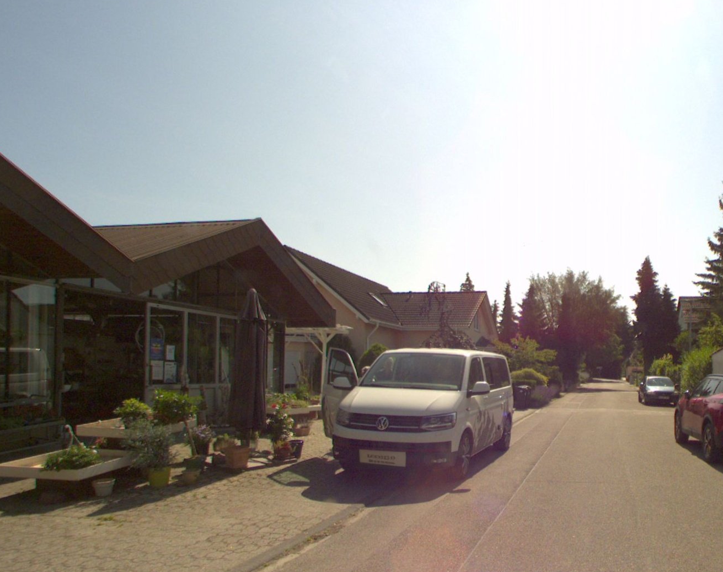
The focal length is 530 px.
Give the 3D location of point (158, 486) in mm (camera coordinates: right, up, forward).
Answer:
(-2406, -2463, 7225)

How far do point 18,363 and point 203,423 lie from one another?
12.1ft

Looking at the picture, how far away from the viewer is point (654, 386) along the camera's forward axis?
2302 cm

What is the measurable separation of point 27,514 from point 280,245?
27.6 ft

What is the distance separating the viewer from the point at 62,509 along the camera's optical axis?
6320mm

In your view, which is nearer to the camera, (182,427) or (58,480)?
(58,480)

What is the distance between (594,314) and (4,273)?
45225 mm

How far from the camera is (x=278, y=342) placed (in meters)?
16.2

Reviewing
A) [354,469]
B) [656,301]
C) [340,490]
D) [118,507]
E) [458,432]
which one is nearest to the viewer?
[118,507]

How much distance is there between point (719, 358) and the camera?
54.2 ft

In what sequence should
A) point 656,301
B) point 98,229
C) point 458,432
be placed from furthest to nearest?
point 656,301 → point 98,229 → point 458,432

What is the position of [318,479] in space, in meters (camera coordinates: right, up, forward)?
(-0.54, -2.52, 7.20)

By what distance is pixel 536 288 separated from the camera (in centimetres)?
4660

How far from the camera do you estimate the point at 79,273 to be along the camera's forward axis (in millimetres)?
10469

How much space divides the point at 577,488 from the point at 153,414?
564 centimetres

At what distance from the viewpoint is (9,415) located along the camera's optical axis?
9.13m

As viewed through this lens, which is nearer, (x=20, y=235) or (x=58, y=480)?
(x=58, y=480)

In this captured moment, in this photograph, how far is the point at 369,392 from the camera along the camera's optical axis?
7670 millimetres

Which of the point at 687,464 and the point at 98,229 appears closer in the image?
the point at 687,464

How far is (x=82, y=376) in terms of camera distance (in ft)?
45.6

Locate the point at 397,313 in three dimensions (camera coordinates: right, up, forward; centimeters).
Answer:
(237, -164, 3352)

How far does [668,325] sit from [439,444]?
45983 mm

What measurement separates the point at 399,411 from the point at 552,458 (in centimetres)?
306
